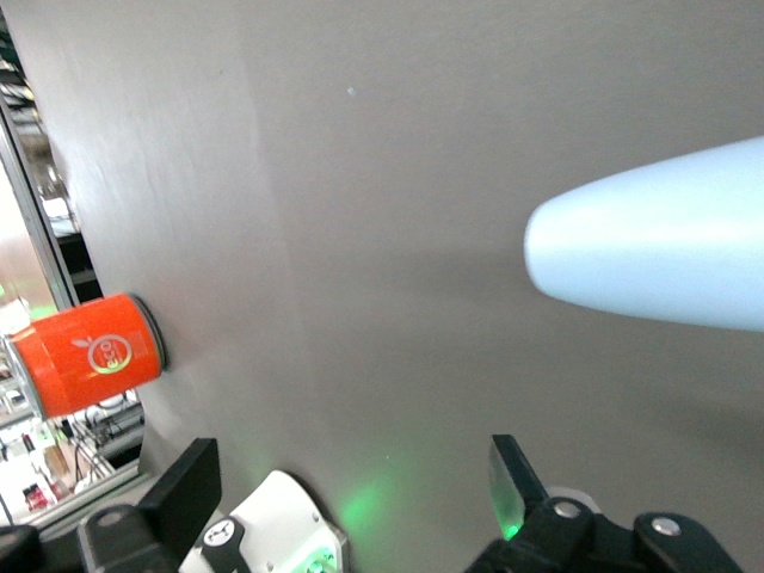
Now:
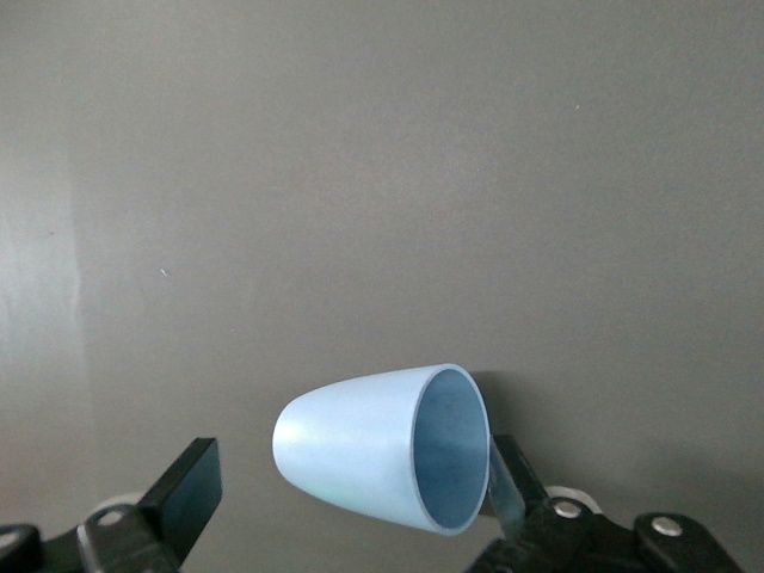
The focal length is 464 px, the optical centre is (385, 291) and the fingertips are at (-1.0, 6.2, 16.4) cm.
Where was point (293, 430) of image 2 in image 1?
[566, 236]
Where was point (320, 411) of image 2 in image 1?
[611, 204]
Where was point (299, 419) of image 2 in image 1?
[571, 219]
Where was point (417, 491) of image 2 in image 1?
out of view
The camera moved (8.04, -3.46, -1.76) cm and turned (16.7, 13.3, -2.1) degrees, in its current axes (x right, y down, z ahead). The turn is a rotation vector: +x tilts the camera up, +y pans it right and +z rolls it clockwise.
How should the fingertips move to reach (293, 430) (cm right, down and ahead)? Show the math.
In image 1: (566, 236)
Lens distortion: small
With the camera's turn undone = (566, 236) rotated by (-16.7, -13.3, 2.1) degrees = (450, 377)
Shift in x = 450 - 293 = 157 px
Pixels from centre = 450 - 385 = 65 px
Depth = (focal length * move right - pixels from centre * move ahead) / shift = (464 * 8.04 - 65 * (-1.76)) / 157 = (3730.56 - (-114.4)) / 157 = 3844.96 / 157 = 24.5 cm
Right of the camera = (x - centre x) * depth / focal length = (293 - 385) * 24.5 / 464 = -4.9 cm
Down from the camera = (y - centre y) * depth / focal length = (430 - 291) * 24.5 / 464 = 7.3 cm
From the fingertips = (right, down, depth) - fingertips = (-4.9, 7.3, 24.5) - (-1.0, 6.2, 16.4) = (-3.9, 1.1, 8.1) cm
Between the fingers? no
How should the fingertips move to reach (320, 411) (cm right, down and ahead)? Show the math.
In image 1: (611, 204)
Lens distortion: small
With the camera's turn undone = (611, 204) rotated by (-16.7, -13.3, 2.1) degrees = (488, 348)
Shift in x = 488 - 320 = 168 px
Pixels from centre = 488 - 385 = 103 px
Depth = (focal length * move right - pixels from centre * move ahead) / shift = (464 * 8.04 - 103 * (-1.76)) / 168 = (3730.56 - (-181.28)) / 168 = 3911.84 / 168 = 23.3 cm
Right of the camera = (x - centre x) * depth / focal length = (320 - 385) * 23.3 / 464 = -3.3 cm
Down from the camera = (y - centre y) * depth / focal length = (411 - 291) * 23.3 / 464 = 6.0 cm
From the fingertips = (right, down, depth) - fingertips = (-3.3, 6.0, 23.3) - (-1.0, 6.2, 16.4) = (-2.3, -0.2, 6.9) cm
Between the fingers? no
